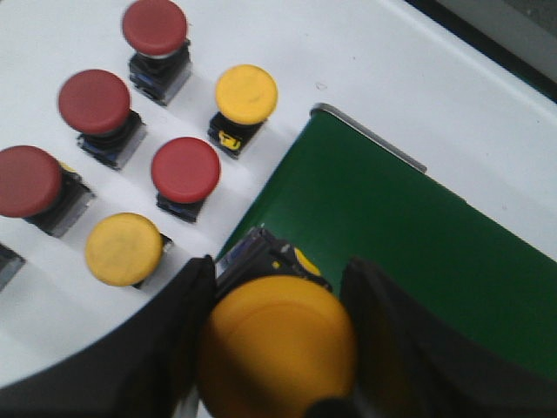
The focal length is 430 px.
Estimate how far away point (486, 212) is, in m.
0.35
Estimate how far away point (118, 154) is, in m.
0.28
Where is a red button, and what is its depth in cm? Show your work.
Location: (186, 163)
Opposite edges: (151, 169), (219, 169)
Size in the image = 219 - 151 = 68 px
True size ≈ 3.7 cm
Depth = focal length · true size / size in the image = 430 · 3.7 / 68 = 23.4 cm
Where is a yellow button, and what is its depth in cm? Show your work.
Location: (124, 243)
Opposite edges: (106, 283), (140, 215)
Size in the image = √((140 - 106)² + (283 - 215)²) = 76 px
True size ≈ 3.8 cm
Depth = focal length · true size / size in the image = 430 · 3.8 / 76 = 21.5 cm
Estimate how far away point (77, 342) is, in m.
0.28
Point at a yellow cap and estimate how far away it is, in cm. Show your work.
Location: (277, 344)
Opposite edges: (199, 347), (355, 347)
Size in the image = 355 - 199 = 156 px
True size ≈ 3.7 cm
Depth = focal length · true size / size in the image = 430 · 3.7 / 156 = 10.2 cm
